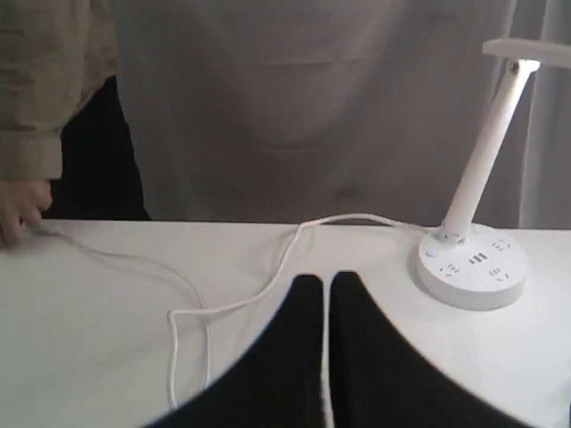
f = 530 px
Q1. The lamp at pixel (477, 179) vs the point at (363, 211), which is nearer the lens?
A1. lamp at pixel (477, 179)

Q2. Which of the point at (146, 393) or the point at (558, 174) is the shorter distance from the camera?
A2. point at (146, 393)

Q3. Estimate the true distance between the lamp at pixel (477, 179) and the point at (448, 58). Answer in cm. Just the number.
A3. 87

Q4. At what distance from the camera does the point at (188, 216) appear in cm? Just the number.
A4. 185

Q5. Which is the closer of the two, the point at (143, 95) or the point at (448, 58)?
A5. point at (448, 58)

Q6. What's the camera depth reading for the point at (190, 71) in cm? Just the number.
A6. 159

